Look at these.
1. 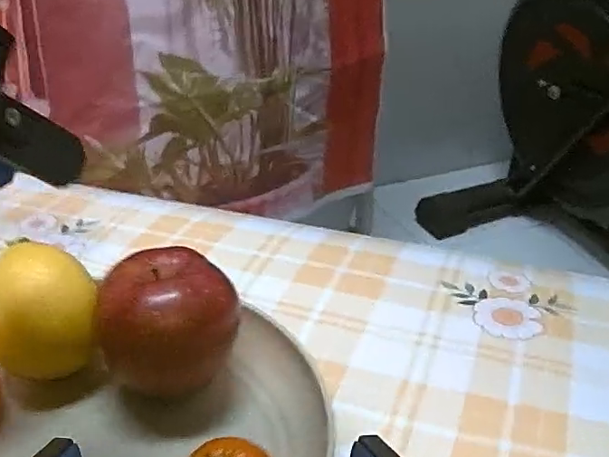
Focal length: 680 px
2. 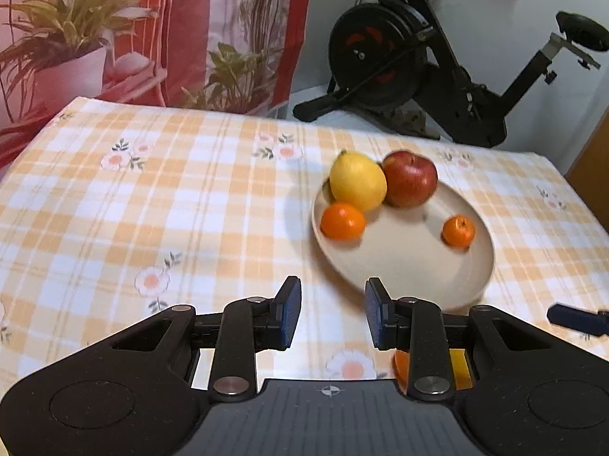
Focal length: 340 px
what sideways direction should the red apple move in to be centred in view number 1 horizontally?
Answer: right
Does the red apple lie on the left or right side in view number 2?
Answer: right
